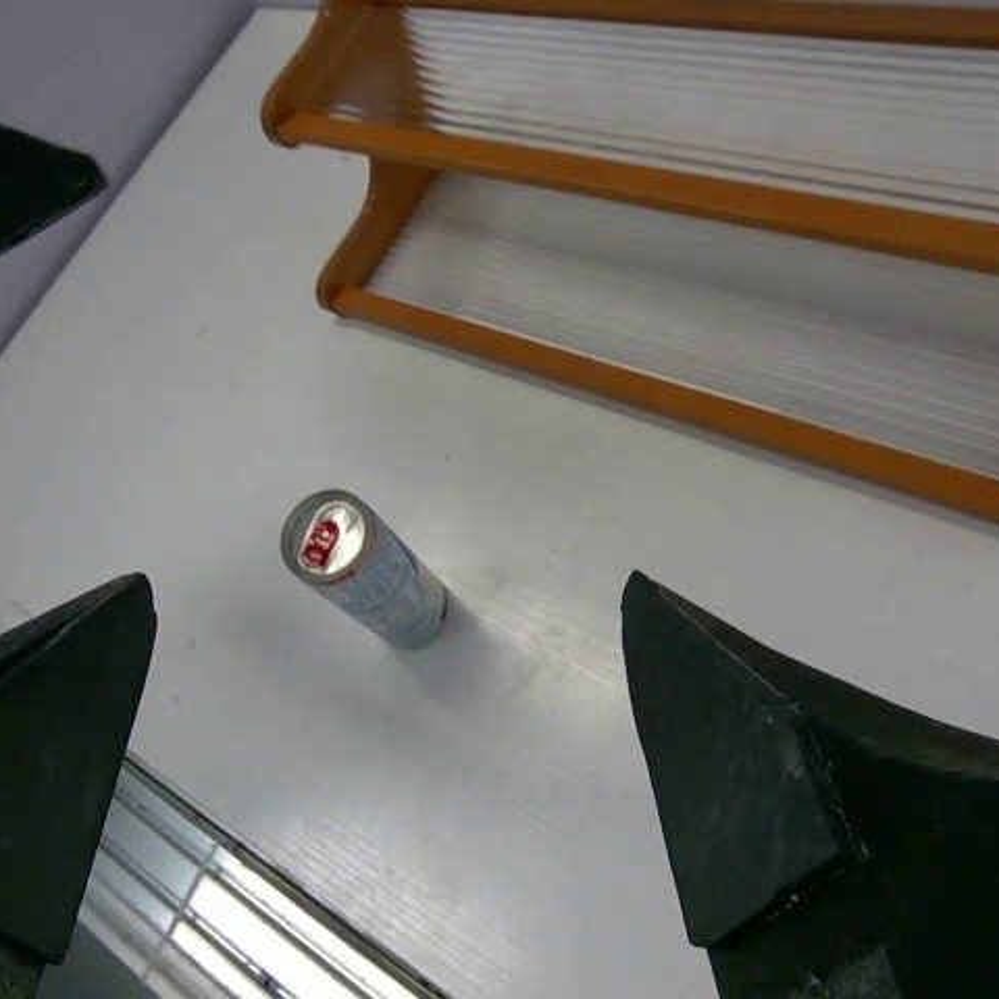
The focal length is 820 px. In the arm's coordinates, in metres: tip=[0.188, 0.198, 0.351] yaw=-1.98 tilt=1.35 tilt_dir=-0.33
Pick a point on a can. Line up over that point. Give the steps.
Can: pixel (338, 546)
Going straight down, the gripper lands at: (636, 797)
Gap right in the picture ~ -0.118 m
Gap up in the picture ~ 0.112 m
Picture right, in the arm's axes = (cos(yaw), sin(yaw)) = (cos(-1.98), sin(-1.98)) = (-0.398, -0.917)
Picture up, in the arm's axes = (-sin(yaw), cos(yaw)) = (0.917, -0.398)
Move = gap right * picture right + gap up * picture up = -0.118 * (-0.398, -0.917) + 0.112 * (0.917, -0.398) = (0.150, 0.064) m
New position = tip + move = (0.188, 0.198) + (0.150, 0.064) = (0.338, 0.262) m
Length of the move = sqrt(0.150**2 + 0.064**2) = 0.163 m
Lined up to begin with (within 0.02 m)? 0.163 >= 0.02, so no
